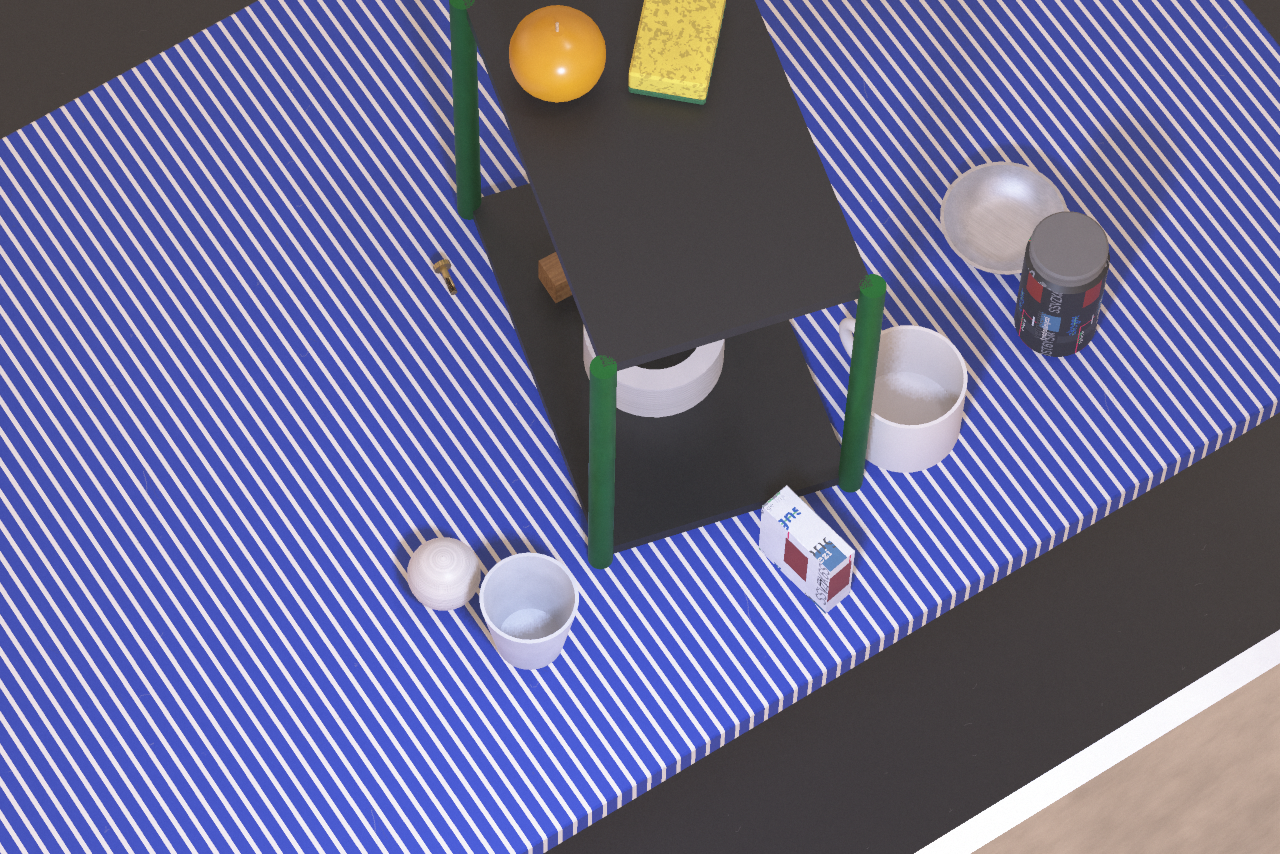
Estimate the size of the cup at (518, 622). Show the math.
True size ~ 8.6 cm
Endpoints: (504, 659), (546, 555)
Size in the image = sqrt((546 - 504)**2 + (659 - 555)**2) = 112 px
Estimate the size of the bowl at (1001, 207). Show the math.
True size ~ 9.5 cm
Endpoints: (963, 259), (1031, 168)
Size in the image = sqrt((1031 - 963)**2 + (259 - 168)**2) = 114 px
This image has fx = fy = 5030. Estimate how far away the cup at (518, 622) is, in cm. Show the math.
Depth = focal length * true size / size in the image = 5030 * 8.6 / 112 = 386.2 cm
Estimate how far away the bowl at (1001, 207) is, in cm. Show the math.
Depth = focal length * true size / size in the image = 5030 * 9.5 / 114 = 419.2 cm
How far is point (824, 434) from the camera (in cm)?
395.6
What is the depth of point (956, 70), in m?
4.121
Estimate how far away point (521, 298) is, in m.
4.006
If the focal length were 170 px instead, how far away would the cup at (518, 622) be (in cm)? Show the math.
Depth = focal length * true size / size in the image = 170 * 8.6 / 112 = 13.1 cm
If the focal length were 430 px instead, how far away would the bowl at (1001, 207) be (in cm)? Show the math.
Depth = focal length * true size / size in the image = 430 * 9.5 / 114 = 35.8 cm
